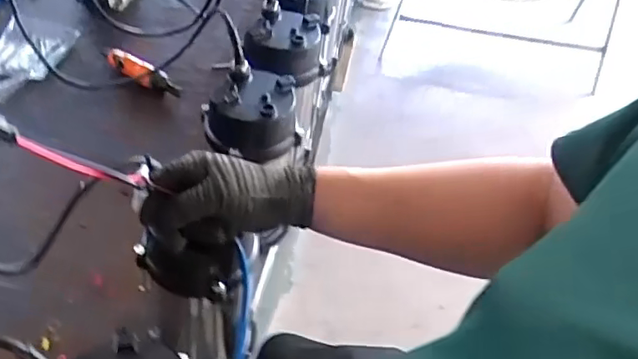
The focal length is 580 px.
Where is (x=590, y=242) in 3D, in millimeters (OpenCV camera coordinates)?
(131, 31, 305)

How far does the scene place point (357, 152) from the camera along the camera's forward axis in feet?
8.31

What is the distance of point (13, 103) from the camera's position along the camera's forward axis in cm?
102.1

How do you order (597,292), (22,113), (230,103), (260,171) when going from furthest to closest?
1. (22,113)
2. (230,103)
3. (260,171)
4. (597,292)

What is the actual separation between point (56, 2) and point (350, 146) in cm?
150.5

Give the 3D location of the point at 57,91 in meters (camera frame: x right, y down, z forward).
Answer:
(-0.501, -0.168, 1.049)

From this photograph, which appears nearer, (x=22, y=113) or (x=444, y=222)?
(x=444, y=222)

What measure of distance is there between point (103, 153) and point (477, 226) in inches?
30.18

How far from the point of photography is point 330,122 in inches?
94.77

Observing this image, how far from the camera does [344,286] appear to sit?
1.75 meters

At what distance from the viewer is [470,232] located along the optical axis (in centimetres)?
53.9

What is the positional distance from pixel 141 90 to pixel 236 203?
66.1 cm

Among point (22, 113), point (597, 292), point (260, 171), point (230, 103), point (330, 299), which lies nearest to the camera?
point (597, 292)

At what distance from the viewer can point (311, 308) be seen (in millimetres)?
1747

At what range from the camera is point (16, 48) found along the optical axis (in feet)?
3.62

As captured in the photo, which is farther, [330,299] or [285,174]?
[330,299]

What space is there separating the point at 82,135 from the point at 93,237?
27.7 cm

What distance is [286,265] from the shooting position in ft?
5.76

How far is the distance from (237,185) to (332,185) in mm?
86

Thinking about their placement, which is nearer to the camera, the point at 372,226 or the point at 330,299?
the point at 372,226

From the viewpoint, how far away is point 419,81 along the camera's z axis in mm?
2604

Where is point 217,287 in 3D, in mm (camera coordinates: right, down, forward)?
(-106, 111, 584)

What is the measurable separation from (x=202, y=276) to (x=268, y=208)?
11.6 centimetres
